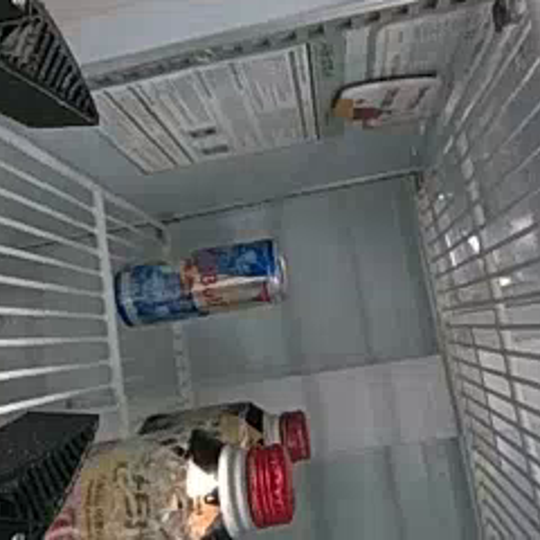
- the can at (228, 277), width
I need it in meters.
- Around 0.049 meters across.
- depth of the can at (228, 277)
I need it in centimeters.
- 37.1 centimeters from the camera.
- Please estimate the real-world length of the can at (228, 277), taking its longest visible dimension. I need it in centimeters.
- around 13.0 centimeters
